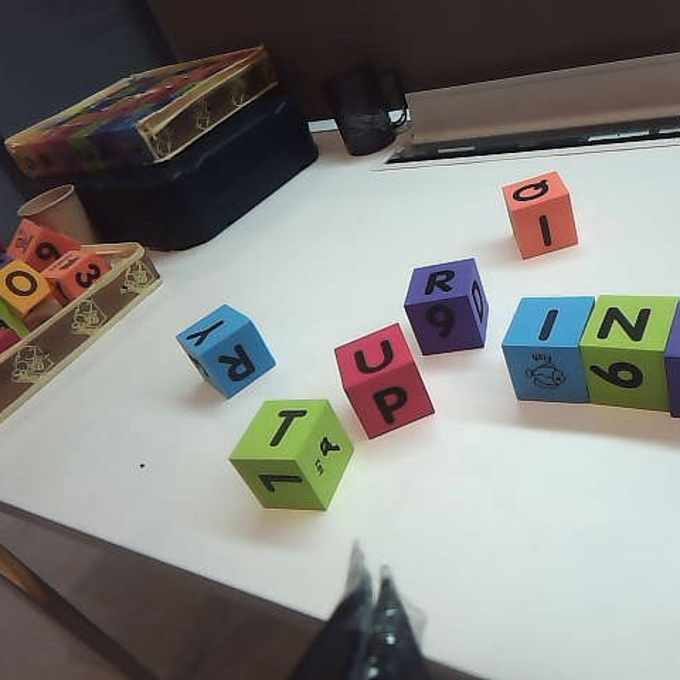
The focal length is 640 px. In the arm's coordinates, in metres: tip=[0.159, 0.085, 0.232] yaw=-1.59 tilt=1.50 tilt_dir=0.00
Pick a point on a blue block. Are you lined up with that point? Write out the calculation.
Blue block: pixel (543, 354)
Where the gripper would land if lowered straight down: below the picture
Gap right in the picture ≈ 0.025 m
Gap up in the picture ≈ 0.269 m
Picture right, in the arm's axes = (cos(yaw), sin(yaw)) = (cos(-1.59), sin(-1.59)) = (-0.019, -1.000)
Picture up, in the arm's axes = (-sin(yaw), cos(yaw)) = (1.000, -0.019)
Move = gap right × picture right + gap up × picture up = 0.025 × (-0.019, -1.000) + 0.269 × (1.000, -0.019) = (0.269, -0.030) m
New position = tip + move = (0.159, 0.085) + (0.269, -0.030) = (0.428, 0.055) m
Length of the move = √(0.269² + (-0.030)²) = 0.271 m
Lined up (within 0.02 m)? 0.271 ≥ 0.02, so no
